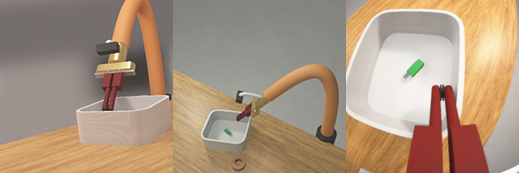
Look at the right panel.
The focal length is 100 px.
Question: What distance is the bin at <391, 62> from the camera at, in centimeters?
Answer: 19.9cm

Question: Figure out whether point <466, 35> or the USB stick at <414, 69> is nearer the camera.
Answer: the USB stick at <414, 69>

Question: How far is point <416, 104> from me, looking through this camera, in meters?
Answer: 0.184m

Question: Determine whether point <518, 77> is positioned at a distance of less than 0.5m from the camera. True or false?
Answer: false

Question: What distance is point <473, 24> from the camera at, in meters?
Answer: 0.220m

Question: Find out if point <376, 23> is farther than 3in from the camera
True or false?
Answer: true

